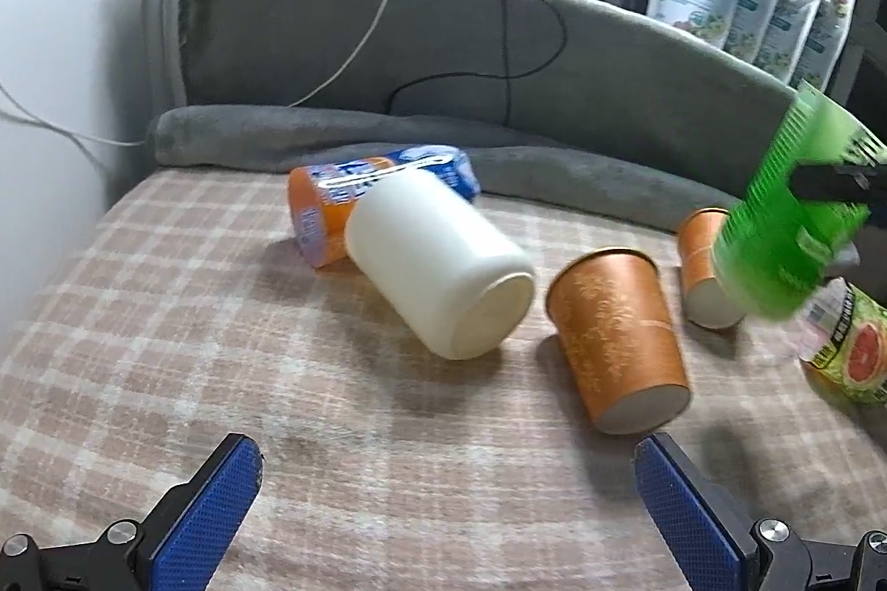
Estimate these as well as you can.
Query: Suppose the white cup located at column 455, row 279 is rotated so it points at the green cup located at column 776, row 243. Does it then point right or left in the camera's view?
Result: right
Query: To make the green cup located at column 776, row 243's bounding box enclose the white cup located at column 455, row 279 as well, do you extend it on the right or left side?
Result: left
